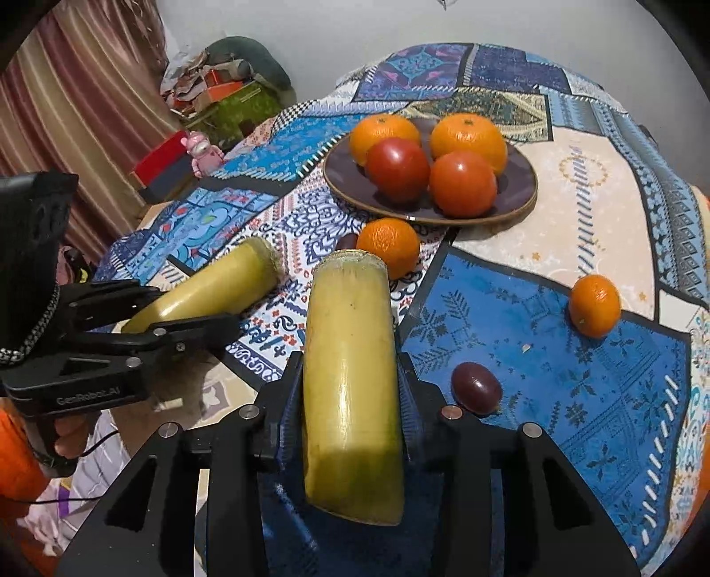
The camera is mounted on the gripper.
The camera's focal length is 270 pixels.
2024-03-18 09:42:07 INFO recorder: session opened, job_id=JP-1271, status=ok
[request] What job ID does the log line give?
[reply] The job ID is JP-1271.
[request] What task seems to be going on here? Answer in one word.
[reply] Grasping
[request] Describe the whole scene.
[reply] Two black grippers are at a table covered with a colourful cloth, and each has a long pale green cylindrical item at its jaws. A dark plate with orange and red round fruit-like items sits toward the back, and a few more small round items lie on the cloth. A striped curtain and a pile of assorted things are in the background.
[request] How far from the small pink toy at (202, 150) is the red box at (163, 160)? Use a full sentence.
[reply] Measured in 3D, the distance from the red box at (163, 160) to the small pink toy at (202, 150) is 6.8 inches.
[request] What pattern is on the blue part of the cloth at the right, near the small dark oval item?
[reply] Leafy, snowflake-like motifs
